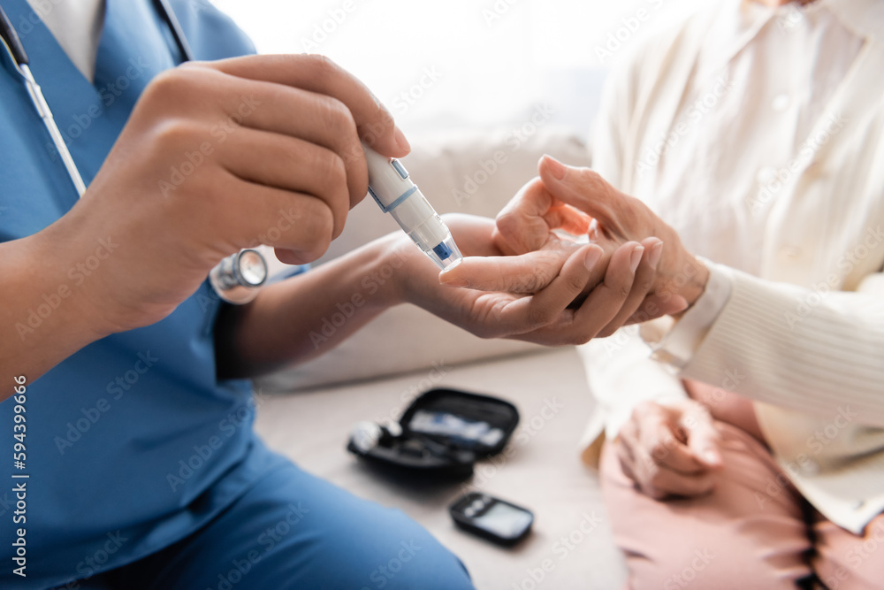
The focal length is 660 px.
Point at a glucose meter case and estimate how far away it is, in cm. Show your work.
Location: (441, 433)
Endpoints: (347, 449), (517, 417)
Size in pixels = sqrt((517 - 347)**2 + (449 - 417)**2) = 173 px
Actual size ~ 12.6 cm
Depth = focal length * actual size / size in pixels = 660 * 12.6 / 173 = 48.1 cm
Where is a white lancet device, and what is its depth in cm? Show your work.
Location: (410, 209)
Endpoints: (362, 144), (453, 265)
Size in pixels = sqrt((453 - 362)**2 + (265 - 144)**2) = 151 px
Actual size ~ 5.7 cm
Depth = focal length * actual size / size in pixels = 660 * 5.7 / 151 = 24.9 cm
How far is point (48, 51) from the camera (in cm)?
28.9
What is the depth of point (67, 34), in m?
0.296
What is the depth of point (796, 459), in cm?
37.2
